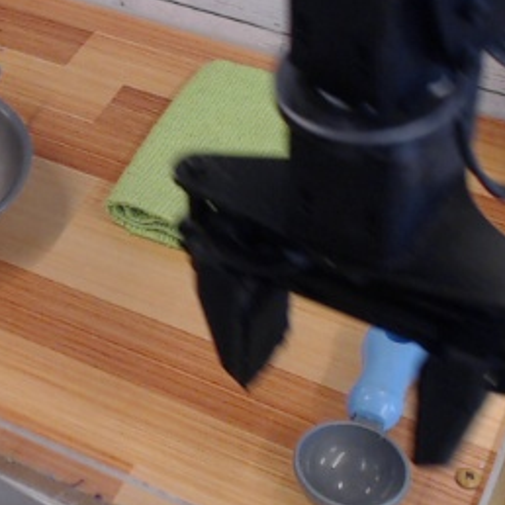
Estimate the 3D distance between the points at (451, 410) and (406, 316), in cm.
2.5
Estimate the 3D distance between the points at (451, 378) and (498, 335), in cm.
1.5
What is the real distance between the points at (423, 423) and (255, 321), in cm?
5.4
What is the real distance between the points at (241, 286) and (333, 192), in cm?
5.0
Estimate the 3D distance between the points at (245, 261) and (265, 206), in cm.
1.9
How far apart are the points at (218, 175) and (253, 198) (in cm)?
1.3
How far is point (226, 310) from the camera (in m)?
0.321
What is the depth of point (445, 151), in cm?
28.0
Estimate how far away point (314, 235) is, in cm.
28.5
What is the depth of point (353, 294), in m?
0.300
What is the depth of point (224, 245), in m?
0.310
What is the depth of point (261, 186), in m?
0.303
